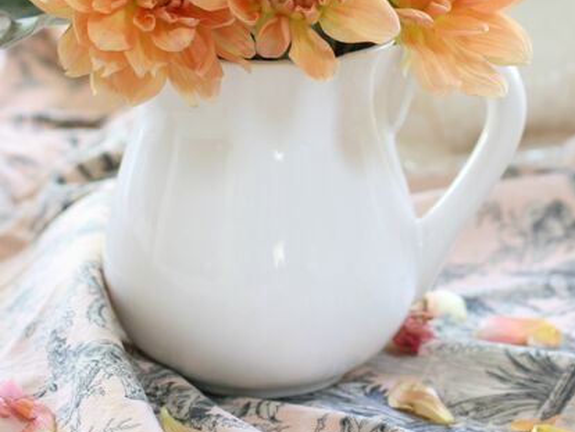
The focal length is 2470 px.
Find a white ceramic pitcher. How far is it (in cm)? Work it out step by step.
Pixel: (284, 221)
Endpoints: (117, 309), (521, 92)
Apparent span = sqrt((521 - 117)^2 + (309 - 92)^2) = 459 px
Actual span: about 16.8 cm
Distance = focal length * actual span / apparent span = 2470 * 16.8 / 459 = 90.4 cm
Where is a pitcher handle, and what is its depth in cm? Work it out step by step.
Pixel: (472, 179)
Endpoints: (417, 293), (522, 85)
Apparent span = sqrt((522 - 417)^2 + (293 - 85)^2) = 233 px
Actual span: about 8.9 cm
Distance = focal length * actual span / apparent span = 2470 * 8.9 / 233 = 94.3 cm
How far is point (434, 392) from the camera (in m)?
0.933
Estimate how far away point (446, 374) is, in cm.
95.5
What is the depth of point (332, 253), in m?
0.903
